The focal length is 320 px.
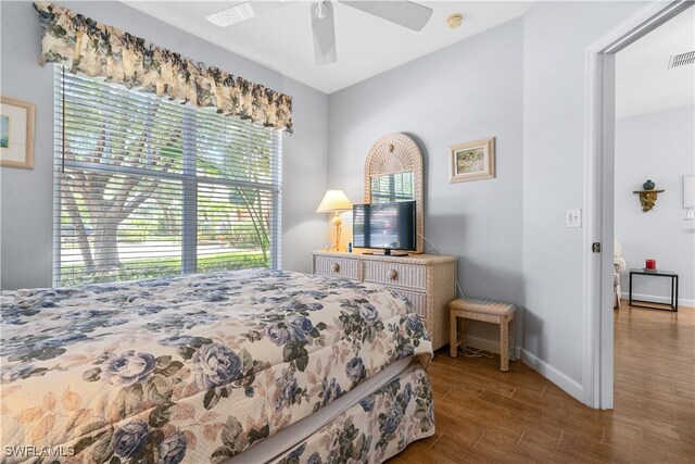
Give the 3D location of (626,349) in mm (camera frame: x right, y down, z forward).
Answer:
(2401, 1011, 2785)

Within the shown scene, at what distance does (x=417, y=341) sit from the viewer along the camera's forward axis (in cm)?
152

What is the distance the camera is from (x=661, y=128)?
175 inches

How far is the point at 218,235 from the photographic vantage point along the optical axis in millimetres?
3008

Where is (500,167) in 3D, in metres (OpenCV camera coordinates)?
(1.28, -0.54, 2.71)

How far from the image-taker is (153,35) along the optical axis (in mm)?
2551

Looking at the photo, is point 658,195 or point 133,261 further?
point 658,195

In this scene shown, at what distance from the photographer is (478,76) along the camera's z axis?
2852 mm

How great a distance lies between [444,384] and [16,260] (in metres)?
2.85

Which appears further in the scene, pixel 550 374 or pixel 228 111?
pixel 228 111

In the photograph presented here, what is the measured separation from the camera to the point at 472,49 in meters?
2.88

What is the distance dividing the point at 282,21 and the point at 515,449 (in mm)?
3254

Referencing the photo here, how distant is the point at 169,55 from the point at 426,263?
2639mm

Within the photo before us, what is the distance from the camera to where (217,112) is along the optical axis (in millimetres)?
2914

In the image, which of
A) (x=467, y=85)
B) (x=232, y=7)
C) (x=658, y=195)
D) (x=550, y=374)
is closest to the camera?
(x=232, y=7)

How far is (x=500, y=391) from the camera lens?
210 cm

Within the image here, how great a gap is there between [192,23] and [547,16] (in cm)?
273

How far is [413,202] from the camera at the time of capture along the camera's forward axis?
2.87 m

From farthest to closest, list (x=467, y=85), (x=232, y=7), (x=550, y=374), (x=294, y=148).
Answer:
(x=294, y=148)
(x=467, y=85)
(x=550, y=374)
(x=232, y=7)

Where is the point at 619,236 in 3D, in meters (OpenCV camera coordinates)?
(4.01, 0.06, 4.77)

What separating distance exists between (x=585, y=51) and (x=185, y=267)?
3.27 meters

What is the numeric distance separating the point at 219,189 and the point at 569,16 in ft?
9.74

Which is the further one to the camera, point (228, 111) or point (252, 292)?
point (228, 111)
